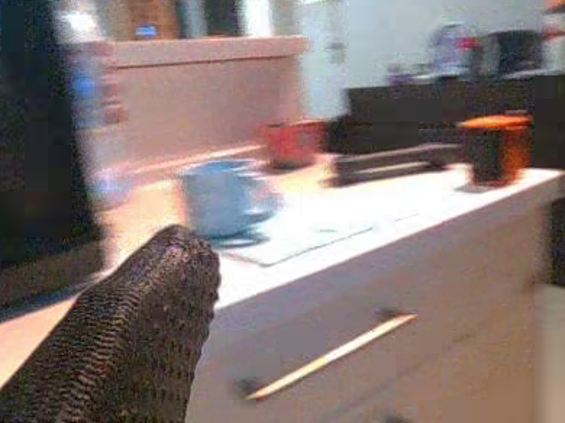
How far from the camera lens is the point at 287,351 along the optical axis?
494 mm

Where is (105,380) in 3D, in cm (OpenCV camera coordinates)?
(-1.9, 1.8, 6.7)

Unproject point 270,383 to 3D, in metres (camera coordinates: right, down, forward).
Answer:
(-0.009, 0.141, 0.489)

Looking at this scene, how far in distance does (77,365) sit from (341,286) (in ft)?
1.504

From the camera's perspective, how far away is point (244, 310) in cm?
46.0

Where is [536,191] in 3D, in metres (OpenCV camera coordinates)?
(0.321, -0.025, 0.712)

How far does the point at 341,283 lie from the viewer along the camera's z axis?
1.692ft

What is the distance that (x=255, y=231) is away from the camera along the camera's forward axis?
637mm

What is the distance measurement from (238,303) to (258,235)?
16.6cm

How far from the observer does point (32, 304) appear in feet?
1.576

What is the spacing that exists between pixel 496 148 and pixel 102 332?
0.683 metres

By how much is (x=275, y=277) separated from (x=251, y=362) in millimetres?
71

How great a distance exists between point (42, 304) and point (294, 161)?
586mm

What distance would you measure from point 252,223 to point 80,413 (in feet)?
1.952

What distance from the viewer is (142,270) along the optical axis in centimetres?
8.5

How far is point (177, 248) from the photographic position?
3.65 inches

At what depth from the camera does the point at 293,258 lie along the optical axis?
53.9 centimetres

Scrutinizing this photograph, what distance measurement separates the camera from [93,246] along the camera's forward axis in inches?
20.58
